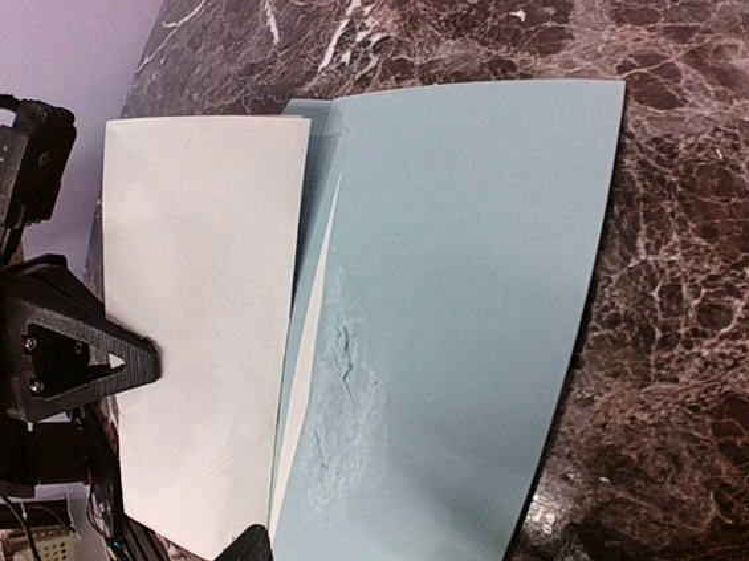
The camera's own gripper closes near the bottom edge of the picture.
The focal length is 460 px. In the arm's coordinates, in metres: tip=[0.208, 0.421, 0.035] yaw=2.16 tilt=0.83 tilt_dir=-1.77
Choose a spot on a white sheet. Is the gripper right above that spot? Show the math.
White sheet: pixel (202, 191)
Going straight down, the gripper lands at: (467, 522)
Gap right in the picture: about -0.091 m
Gap up in the picture: about 0.105 m
Picture right, in the arm's axes = (cos(yaw), sin(yaw)) = (cos(2.16), sin(2.16)) = (-0.556, 0.831)
Picture up, in the arm's axes = (-sin(yaw), cos(yaw)) = (-0.831, -0.556)
Move = gap right * picture right + gap up * picture up = -0.091 * (-0.556, 0.831) + 0.105 * (-0.831, -0.556) = (-0.037, -0.134) m
Target = tip + move = (0.208, 0.421) + (-0.037, -0.134) = (0.171, 0.287) m
Distance to move = sqrt((-0.037)^2 + (-0.134)^2) = 0.139 m
Lined up (within 0.02 m)? 0.139 >= 0.02, so no
